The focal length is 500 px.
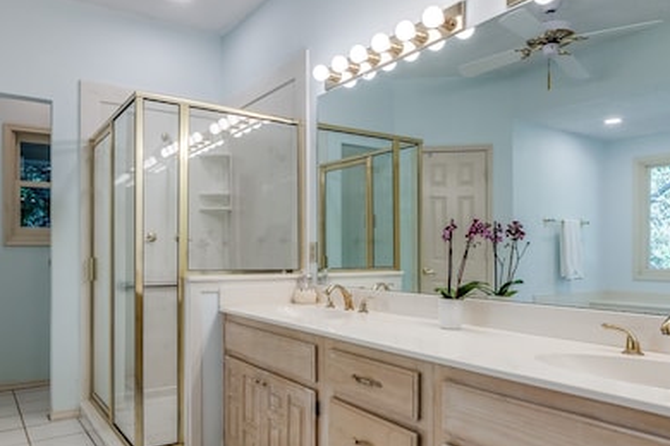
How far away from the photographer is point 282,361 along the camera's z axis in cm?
199

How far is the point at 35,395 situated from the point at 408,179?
333cm

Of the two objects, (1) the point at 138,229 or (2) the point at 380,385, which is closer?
(2) the point at 380,385

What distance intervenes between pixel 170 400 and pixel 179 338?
0.32 metres

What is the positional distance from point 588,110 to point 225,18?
8.83 feet

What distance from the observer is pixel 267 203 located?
3.01 m

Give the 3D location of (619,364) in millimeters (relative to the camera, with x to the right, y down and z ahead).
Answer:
(768, 390, 1396)

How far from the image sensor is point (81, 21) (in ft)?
10.9

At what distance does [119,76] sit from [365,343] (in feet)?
9.31

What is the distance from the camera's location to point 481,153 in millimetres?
1993

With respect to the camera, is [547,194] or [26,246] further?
[26,246]

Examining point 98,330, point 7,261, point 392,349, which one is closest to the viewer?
point 392,349

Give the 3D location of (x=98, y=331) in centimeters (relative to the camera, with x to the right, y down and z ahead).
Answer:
(-154, 71, 309)

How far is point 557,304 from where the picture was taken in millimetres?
1723

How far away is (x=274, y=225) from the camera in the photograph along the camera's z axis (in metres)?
2.97

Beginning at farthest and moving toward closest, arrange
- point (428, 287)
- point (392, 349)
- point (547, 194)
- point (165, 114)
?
point (165, 114), point (428, 287), point (547, 194), point (392, 349)

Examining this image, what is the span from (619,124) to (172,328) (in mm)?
2045

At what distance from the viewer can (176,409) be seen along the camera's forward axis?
240 centimetres

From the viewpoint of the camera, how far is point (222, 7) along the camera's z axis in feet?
11.3

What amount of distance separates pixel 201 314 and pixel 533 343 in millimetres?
1549

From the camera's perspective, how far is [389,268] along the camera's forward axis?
2347 millimetres

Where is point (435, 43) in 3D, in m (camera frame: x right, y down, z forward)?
(0.41, -0.75, 2.17)

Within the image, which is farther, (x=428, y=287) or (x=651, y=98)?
(x=428, y=287)
